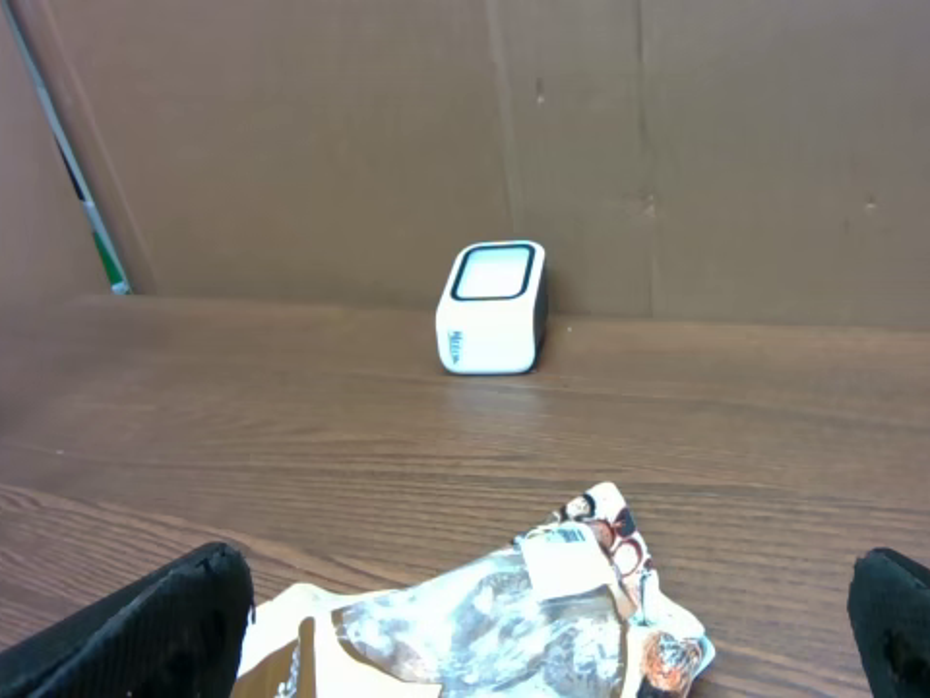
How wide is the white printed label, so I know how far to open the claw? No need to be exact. 4 cm.
